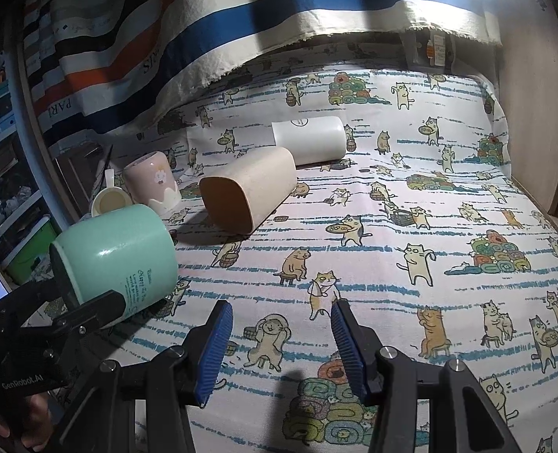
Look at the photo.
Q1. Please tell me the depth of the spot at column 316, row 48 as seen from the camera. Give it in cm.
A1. 45 centimetres

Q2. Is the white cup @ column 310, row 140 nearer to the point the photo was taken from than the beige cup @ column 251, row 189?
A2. No

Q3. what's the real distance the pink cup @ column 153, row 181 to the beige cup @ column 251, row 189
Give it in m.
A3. 0.20 metres

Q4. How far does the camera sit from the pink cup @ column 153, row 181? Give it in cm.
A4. 33 centimetres

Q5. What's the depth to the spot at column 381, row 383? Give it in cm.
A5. 6 centimetres

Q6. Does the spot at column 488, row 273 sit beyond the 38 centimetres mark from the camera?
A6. No

